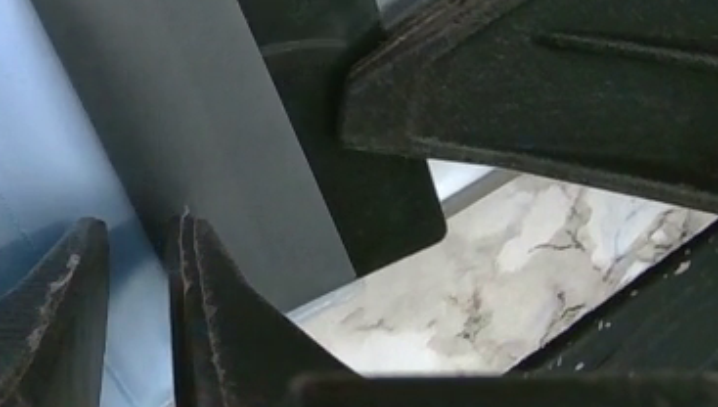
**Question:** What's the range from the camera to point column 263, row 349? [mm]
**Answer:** 88 millimetres

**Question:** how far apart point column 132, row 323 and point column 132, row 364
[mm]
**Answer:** 9 millimetres

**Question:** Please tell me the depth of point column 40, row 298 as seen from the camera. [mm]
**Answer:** 98 millimetres

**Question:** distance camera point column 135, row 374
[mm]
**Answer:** 158 millimetres

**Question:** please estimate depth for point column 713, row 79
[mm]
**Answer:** 146 millimetres

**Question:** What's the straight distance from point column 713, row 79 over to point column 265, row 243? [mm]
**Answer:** 80 millimetres

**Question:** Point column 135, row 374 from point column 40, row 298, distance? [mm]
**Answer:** 64 millimetres

